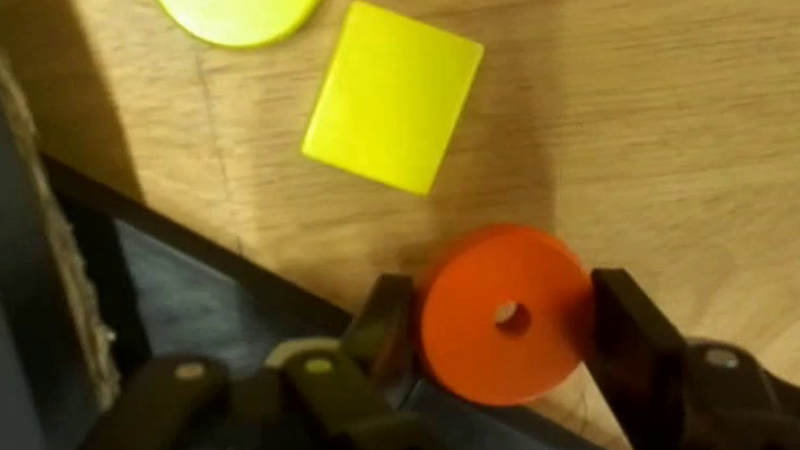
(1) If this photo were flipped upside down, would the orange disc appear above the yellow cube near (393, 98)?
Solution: yes
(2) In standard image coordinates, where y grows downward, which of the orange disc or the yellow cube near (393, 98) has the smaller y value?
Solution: the yellow cube
